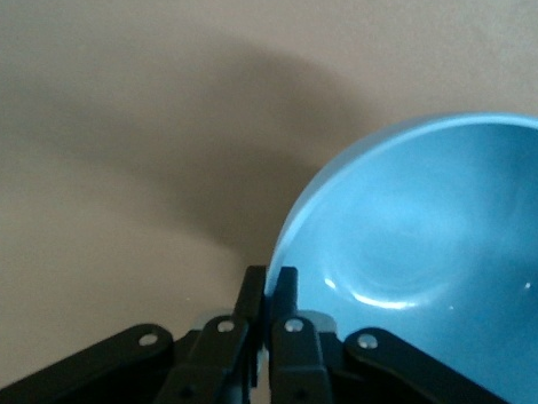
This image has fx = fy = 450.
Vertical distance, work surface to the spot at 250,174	0 mm
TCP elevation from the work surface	136 mm
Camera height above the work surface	273 mm
